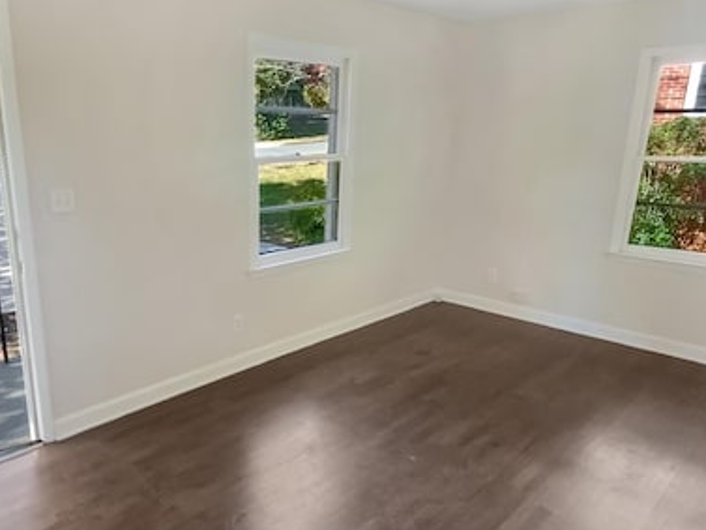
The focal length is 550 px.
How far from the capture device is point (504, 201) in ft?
16.3

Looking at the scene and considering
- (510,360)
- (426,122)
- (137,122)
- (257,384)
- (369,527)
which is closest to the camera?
(369,527)

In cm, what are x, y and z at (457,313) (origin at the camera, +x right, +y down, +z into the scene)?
(89, 44, 509)

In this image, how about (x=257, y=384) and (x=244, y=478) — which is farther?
(x=257, y=384)

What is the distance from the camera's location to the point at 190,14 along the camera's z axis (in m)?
2.87

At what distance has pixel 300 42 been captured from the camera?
11.6 feet

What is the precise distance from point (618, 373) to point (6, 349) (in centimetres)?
425

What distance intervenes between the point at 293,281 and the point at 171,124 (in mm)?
1461

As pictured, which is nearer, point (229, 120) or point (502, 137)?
point (229, 120)

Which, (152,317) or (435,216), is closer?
(152,317)

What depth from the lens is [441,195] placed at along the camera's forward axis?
5.24 metres

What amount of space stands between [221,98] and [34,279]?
1.45 m

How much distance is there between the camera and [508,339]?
452 centimetres

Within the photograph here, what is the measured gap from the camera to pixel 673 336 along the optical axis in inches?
174

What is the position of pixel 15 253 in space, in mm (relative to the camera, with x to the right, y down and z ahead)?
(-1589, -56, 2376)

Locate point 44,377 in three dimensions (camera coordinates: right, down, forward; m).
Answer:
(-1.55, 0.56, 2.53)

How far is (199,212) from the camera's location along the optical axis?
10.3ft

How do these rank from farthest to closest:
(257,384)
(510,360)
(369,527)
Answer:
(510,360) → (257,384) → (369,527)

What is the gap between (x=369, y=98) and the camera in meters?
4.23

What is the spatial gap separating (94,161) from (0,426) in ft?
5.07

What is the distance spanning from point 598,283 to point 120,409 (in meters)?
3.67

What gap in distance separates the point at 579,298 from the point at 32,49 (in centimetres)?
421

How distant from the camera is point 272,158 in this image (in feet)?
12.0
